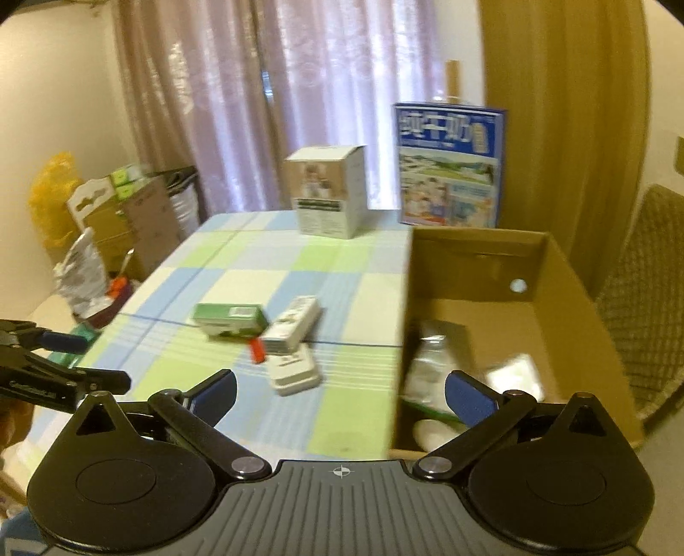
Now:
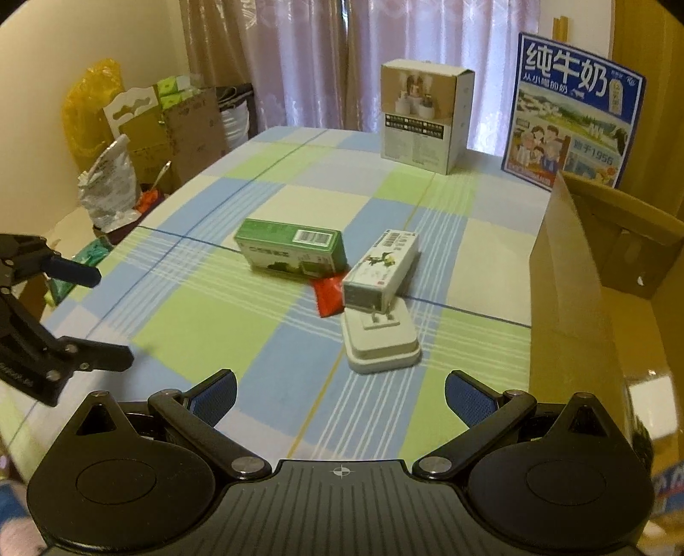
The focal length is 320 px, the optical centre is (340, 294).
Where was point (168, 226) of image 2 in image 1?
[143, 311]
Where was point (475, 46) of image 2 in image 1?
[386, 101]
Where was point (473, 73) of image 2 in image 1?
[363, 147]
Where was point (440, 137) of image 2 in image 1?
[340, 210]
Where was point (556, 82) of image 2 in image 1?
[428, 140]
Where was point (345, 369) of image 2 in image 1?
[272, 395]
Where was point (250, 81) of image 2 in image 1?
[193, 164]
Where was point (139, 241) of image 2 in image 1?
[122, 325]
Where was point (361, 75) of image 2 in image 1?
[290, 146]
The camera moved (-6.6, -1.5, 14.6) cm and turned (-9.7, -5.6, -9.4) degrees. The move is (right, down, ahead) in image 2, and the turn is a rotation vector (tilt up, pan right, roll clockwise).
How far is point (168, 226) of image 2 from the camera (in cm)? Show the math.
Match in image 1: (143, 311)
Lens distortion: too large to triangulate
Depth by eye: about 44.1 cm
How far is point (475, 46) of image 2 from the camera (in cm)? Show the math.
Match in image 1: (386, 101)
Lens distortion: too large to triangulate
Depth by eye: about 92.7 cm
